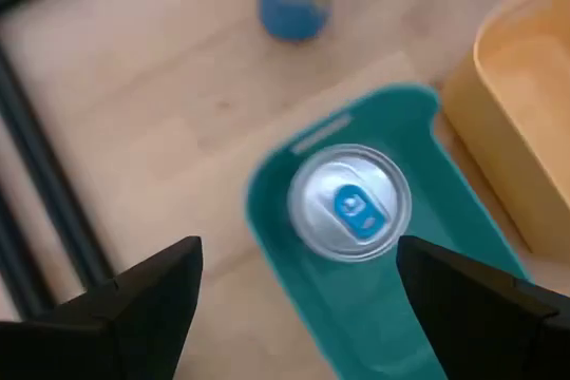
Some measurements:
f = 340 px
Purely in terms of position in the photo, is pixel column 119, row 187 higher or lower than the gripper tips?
higher
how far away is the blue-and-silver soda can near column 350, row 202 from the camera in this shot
15.0 cm
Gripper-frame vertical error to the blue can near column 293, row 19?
9.2 cm up
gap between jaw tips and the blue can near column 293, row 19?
21.9 cm
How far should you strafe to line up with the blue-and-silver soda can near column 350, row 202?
2.6 cm to the right
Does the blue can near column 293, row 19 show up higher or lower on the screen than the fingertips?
higher
